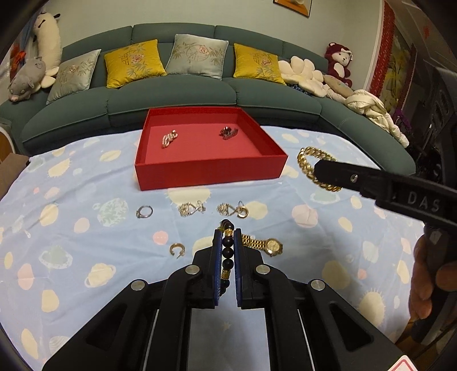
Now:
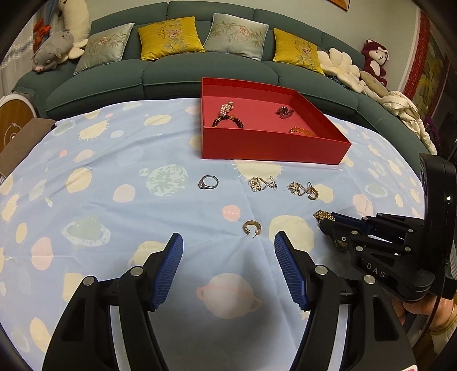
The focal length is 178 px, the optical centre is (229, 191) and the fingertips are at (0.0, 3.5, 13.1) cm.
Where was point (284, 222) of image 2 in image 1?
[207, 243]
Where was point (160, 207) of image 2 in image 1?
[106, 236]
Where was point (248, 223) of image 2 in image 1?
[173, 245]
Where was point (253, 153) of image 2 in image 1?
[186, 181]
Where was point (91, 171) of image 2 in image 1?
[57, 207]
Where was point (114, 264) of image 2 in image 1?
[75, 282]
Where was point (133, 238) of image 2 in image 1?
[88, 262]
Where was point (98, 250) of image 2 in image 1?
[64, 271]
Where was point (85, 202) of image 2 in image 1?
[54, 233]
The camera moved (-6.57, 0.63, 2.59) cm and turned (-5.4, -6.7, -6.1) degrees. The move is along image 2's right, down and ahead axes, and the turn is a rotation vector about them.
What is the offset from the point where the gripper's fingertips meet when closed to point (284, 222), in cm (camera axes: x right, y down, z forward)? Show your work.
In image 1: (207, 243)
Lens distortion: small
With the camera's turn undone = (207, 243) rotated by (5.4, 6.7, 6.1) degrees = (224, 223)
Parallax in x = 224 - 284 = -60 px
Pixels from centre = 224 - 229 = -5 px
Depth = (focal length * move right - pixels from centre * move ahead) / parallax = (178 * (-6.57) - (-5) * 2.59) / (-60) = (-1169.46 - (-12.95)) / (-60) = -1156.51 / (-60) = 19.3 cm
Right of the camera: about 6.2 cm
Down from the camera: about 3.5 cm
From the fingertips = (right, down, depth) - fingertips = (6.2, 3.5, 19.3) - (0.0, 3.5, 13.1) = (6.2, 0.0, 6.2) cm
Would closing now pinch that exact spot? no
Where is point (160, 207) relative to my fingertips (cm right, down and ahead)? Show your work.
In image 1: (106, 236)
Lens distortion: too large to triangulate
Estimated depth: about 17.6 cm
Right of the camera: about -7.3 cm
Down from the camera: about 1.6 cm
From the fingertips = (right, down, depth) - fingertips = (-7.3, 1.6, 17.6) - (0.0, 3.5, 13.1) = (-7.3, -1.9, 4.5) cm
Would closing now pinch that exact spot? no
